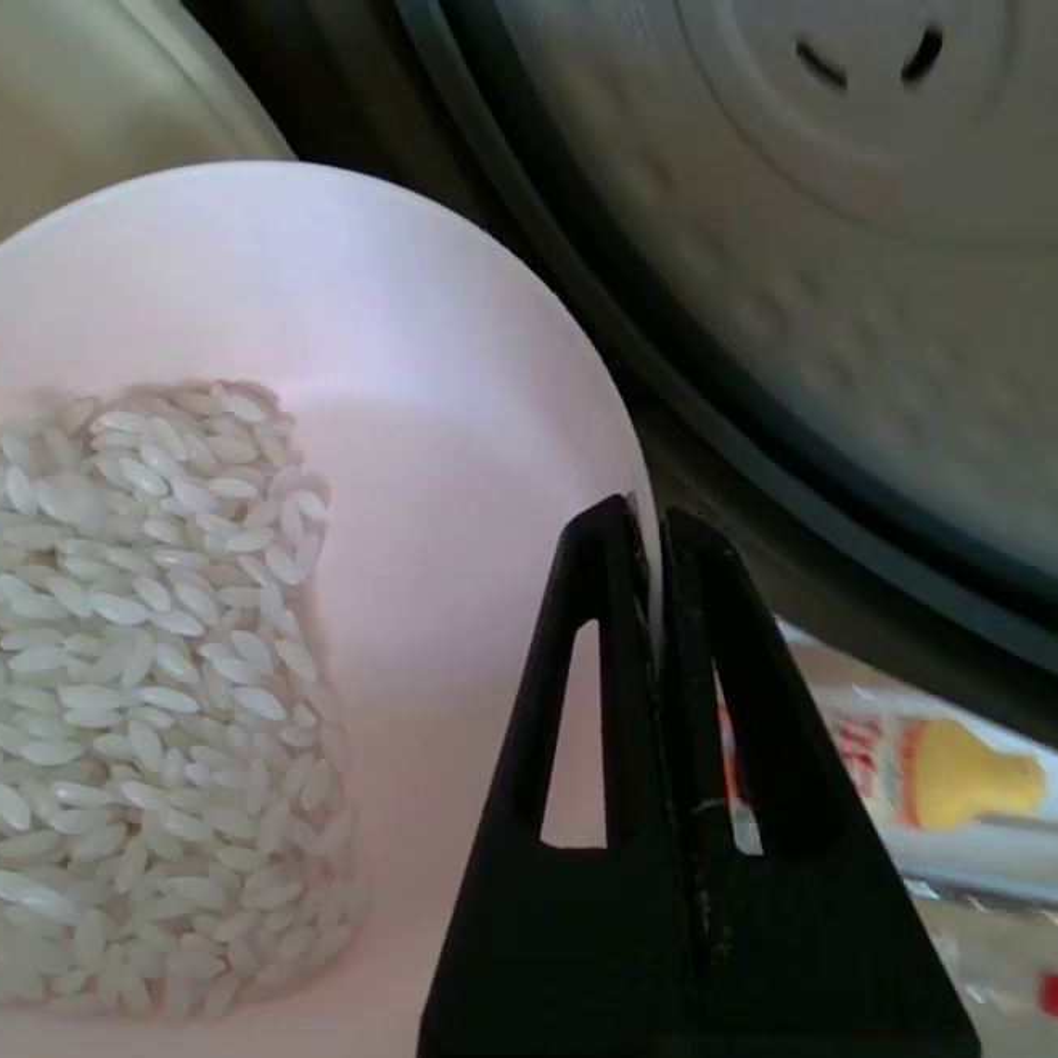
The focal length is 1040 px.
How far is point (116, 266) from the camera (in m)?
0.16
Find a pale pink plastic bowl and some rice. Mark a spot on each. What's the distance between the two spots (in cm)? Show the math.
Pale pink plastic bowl: pixel (282, 275), depth: about 16.5 cm
Rice: pixel (47, 697), depth: about 16.8 cm
Gap in the image plane: about 7.8 cm
Depth gap = 16.8 - 16.5 = 0.3 cm
Distance = sqrt(gap in the image plane^2 + depth gap^2) = sqrt(7.8^2 + 0.3^2) = 7.8 cm
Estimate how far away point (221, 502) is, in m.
0.18
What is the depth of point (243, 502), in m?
0.18
